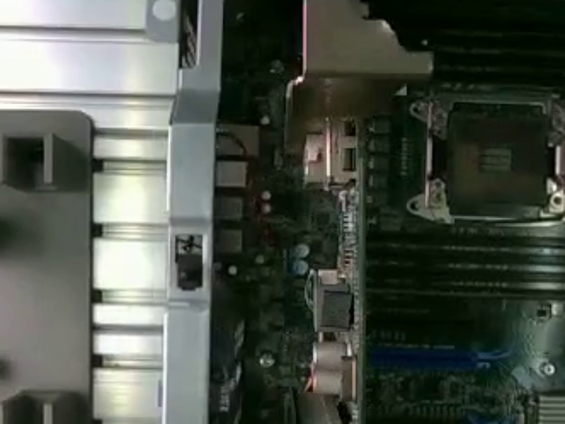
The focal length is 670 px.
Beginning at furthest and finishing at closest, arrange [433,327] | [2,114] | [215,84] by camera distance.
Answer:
1. [2,114]
2. [433,327]
3. [215,84]

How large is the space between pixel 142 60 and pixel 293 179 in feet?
0.388

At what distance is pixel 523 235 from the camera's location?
388 millimetres

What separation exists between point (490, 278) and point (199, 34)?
0.222 metres

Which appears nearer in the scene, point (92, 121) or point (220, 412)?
point (220, 412)

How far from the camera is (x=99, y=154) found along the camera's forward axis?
41.2cm

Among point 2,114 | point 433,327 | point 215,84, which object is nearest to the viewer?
point 215,84

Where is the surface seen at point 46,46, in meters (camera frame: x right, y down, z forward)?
(-0.142, -0.099, 0.418)

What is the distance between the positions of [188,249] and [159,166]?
0.179 meters

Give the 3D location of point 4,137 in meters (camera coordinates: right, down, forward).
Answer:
(-0.150, -0.040, 0.367)

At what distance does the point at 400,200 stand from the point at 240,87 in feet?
0.370

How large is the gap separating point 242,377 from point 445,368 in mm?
118

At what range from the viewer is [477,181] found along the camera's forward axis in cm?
39.0

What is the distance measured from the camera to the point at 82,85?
16.36 inches

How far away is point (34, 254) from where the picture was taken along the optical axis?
40.2 centimetres

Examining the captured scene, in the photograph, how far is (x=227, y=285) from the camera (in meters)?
0.385

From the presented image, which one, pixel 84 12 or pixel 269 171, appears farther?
pixel 84 12

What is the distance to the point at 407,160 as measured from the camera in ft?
1.289

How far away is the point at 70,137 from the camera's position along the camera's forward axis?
1.339ft

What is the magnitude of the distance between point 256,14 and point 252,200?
0.108 meters

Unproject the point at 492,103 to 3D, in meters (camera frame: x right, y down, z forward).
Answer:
(0.122, -0.063, 0.396)

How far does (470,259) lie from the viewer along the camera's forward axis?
38.7 centimetres

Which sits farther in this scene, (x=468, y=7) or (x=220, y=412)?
(x=468, y=7)
